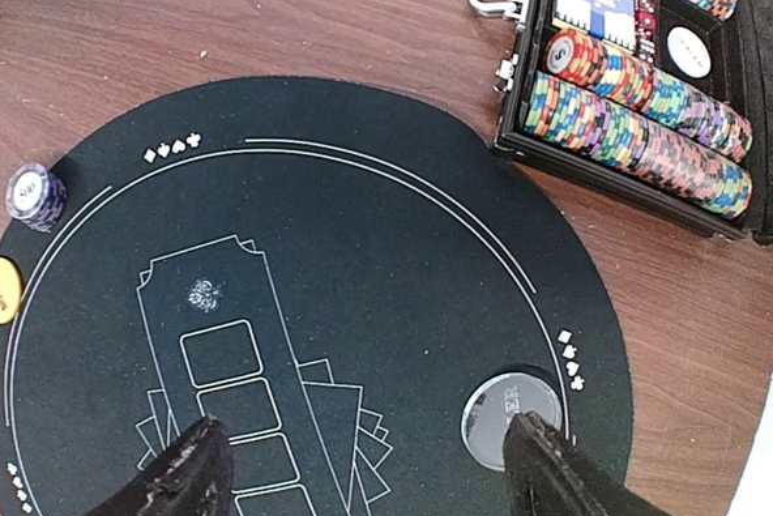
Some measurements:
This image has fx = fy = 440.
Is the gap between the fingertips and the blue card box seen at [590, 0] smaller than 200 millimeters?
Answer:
nope
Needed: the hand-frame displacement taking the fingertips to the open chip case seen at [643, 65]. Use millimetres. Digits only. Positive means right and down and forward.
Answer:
(184, -74, 196)
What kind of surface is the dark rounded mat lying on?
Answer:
A brown wood-grain surface
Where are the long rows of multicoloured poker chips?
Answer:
The rows of chips are in the open black case.
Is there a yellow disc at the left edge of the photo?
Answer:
Yes, there is.
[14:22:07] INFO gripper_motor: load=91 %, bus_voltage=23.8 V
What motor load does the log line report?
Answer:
91 %
